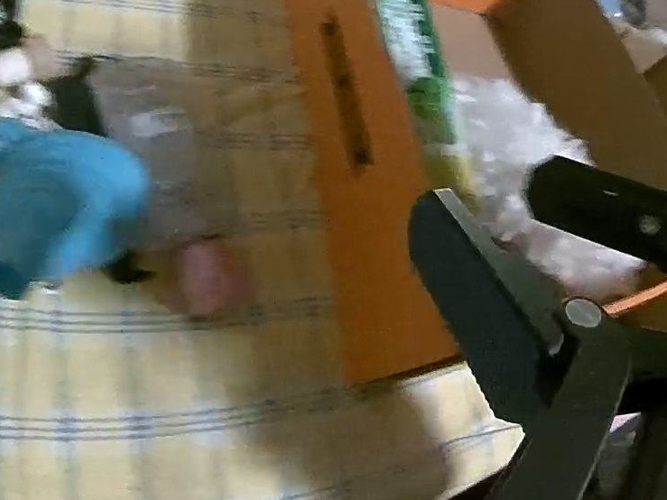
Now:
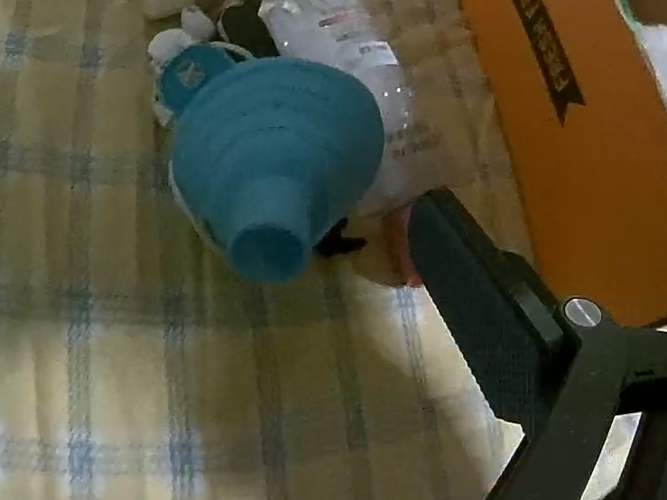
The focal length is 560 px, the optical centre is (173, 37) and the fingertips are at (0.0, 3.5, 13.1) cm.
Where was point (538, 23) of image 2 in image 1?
[343, 87]
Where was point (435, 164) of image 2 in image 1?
[232, 212]
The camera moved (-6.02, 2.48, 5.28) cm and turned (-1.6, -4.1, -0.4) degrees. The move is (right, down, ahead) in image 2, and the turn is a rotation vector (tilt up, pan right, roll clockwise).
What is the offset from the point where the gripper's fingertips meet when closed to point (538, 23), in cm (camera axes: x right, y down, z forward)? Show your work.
Match in image 1: (343, 87)
Lens distortion: too large to triangulate
Depth by eye ≈ 21.7 cm
Right of the camera ≈ 16.7 cm
Down from the camera ≈ -0.6 cm
From the fingertips = (right, down, depth) - fingertips = (16.7, -0.6, 21.7) - (0.0, 3.5, 13.1) = (16.7, -4.1, 8.6) cm
If I closed now, would that point be between the fingertips? no
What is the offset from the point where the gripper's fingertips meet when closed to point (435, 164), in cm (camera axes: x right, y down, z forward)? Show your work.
Match in image 1: (232, 212)
Lens distortion: too large to triangulate
Depth by eye ≈ 18.1 cm
Right of the camera ≈ 9.3 cm
Down from the camera ≈ 4.6 cm
From the fingertips = (right, down, depth) - fingertips = (9.3, 4.6, 18.1) - (0.0, 3.5, 13.1) = (9.3, 1.1, 5.0) cm
If I closed now, would that point be between the fingertips? no
